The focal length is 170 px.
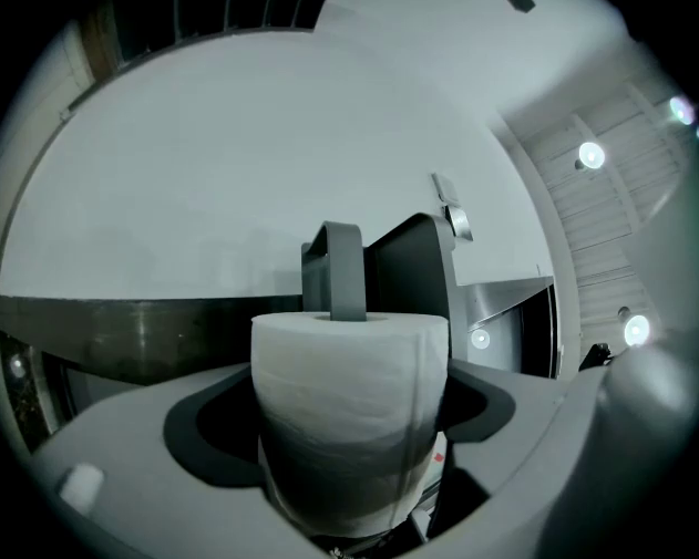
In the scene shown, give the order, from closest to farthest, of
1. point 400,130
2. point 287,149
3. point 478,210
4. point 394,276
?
point 394,276
point 287,149
point 400,130
point 478,210

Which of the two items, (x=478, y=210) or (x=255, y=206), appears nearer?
(x=255, y=206)

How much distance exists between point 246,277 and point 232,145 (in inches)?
8.36

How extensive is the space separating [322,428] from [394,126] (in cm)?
58.1

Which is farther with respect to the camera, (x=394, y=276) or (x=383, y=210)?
(x=383, y=210)

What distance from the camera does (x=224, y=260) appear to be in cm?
16.9

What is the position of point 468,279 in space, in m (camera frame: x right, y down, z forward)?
(0.290, 0.000, 0.361)

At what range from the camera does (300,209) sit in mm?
217

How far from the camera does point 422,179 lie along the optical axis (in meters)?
0.349

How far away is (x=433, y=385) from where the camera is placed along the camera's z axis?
0.195 ft

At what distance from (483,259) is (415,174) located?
1.032 ft

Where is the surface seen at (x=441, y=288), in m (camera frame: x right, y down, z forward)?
(0.061, 0.006, 0.104)

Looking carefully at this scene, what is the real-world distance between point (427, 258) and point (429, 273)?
1.2 centimetres

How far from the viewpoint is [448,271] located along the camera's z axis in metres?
0.103

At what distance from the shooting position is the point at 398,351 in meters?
0.055

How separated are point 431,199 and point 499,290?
0.949ft

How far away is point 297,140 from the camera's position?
0.229m

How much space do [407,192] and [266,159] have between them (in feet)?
0.884

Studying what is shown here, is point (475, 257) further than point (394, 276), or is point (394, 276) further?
point (475, 257)

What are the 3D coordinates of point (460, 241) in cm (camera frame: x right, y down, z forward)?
(27.6, -9.4, 36.8)

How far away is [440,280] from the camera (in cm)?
10.5

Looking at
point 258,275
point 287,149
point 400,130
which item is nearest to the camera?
point 258,275

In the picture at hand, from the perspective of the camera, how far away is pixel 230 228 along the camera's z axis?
17.6 cm
